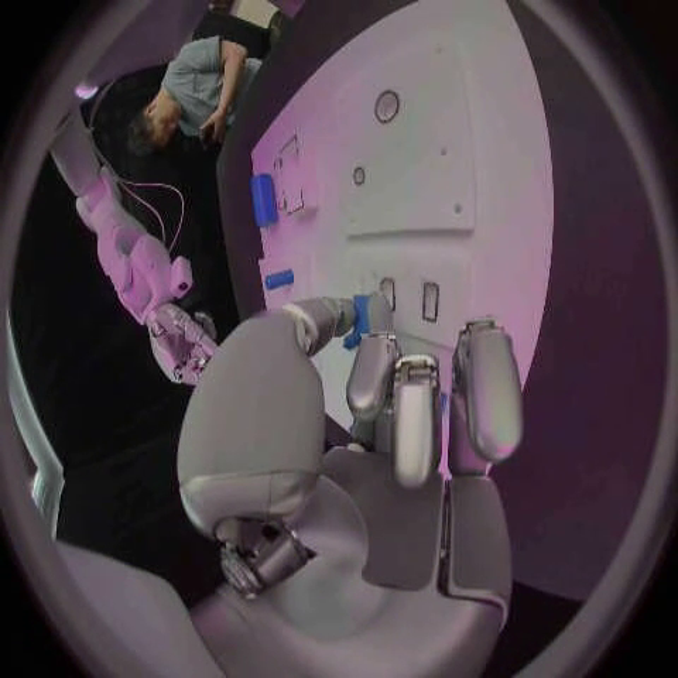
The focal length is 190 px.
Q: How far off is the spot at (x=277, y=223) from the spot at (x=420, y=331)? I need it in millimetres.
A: 246
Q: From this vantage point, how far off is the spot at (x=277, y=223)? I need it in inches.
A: 10.7
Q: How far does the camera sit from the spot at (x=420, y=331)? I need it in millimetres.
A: 147
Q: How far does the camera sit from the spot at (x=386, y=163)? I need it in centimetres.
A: 12.2
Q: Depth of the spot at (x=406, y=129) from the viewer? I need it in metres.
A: 0.102
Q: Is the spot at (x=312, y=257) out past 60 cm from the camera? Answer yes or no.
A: No.
